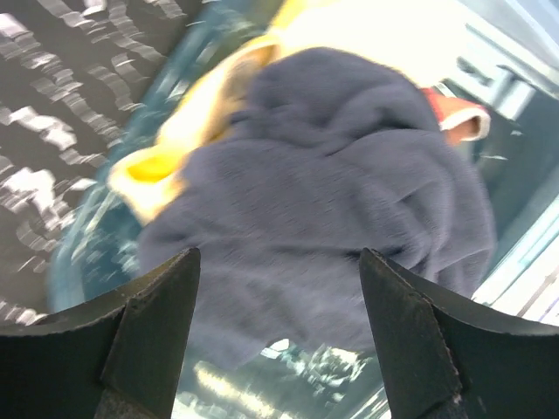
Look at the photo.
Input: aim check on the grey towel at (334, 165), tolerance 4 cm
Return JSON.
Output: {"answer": true}
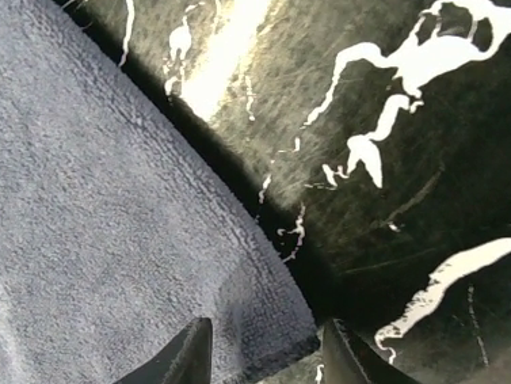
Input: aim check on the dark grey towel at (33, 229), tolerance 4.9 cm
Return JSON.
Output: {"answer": false}
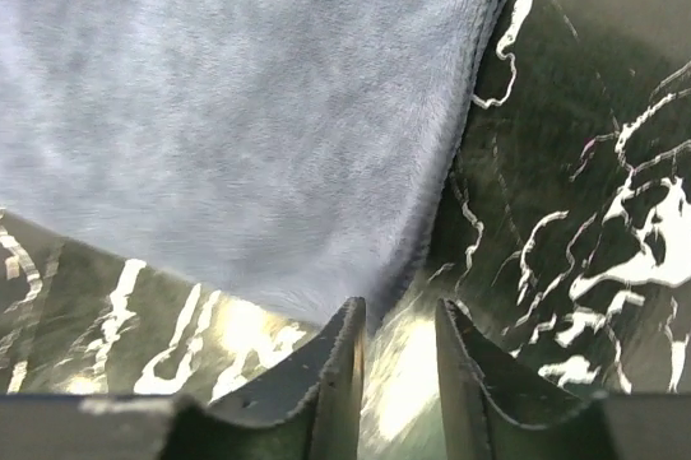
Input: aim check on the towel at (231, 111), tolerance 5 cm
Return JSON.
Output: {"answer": false}
